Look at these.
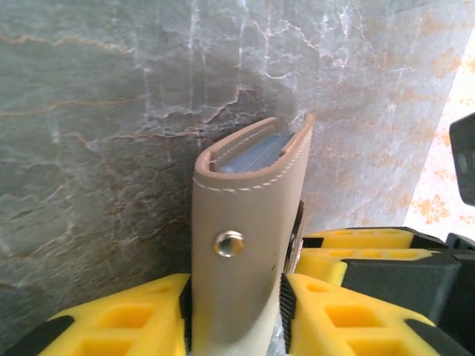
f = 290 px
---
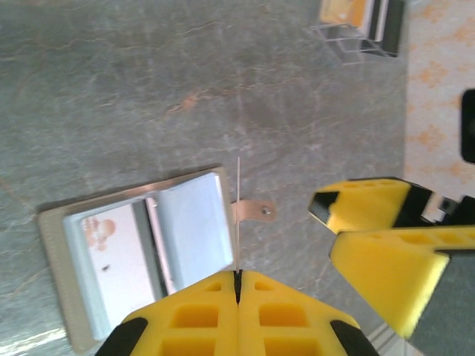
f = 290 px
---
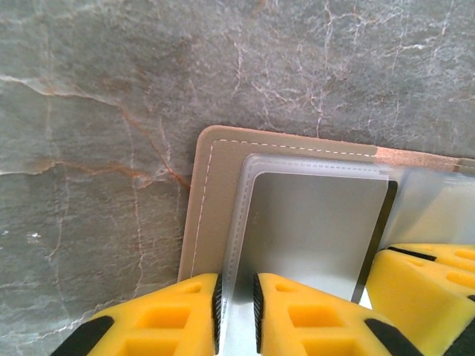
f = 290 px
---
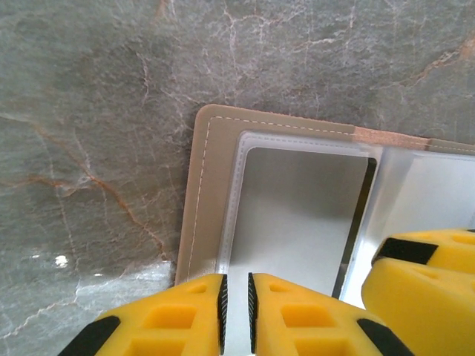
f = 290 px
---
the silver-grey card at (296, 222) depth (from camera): 11.3 centimetres
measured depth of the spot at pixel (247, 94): 9.3 centimetres
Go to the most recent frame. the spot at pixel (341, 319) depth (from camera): 6.3 centimetres
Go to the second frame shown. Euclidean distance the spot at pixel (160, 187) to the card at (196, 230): 5.1 centimetres
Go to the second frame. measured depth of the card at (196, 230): 26.0 centimetres
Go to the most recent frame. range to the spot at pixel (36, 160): 7.8 centimetres
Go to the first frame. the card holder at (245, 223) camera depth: 6.7 centimetres
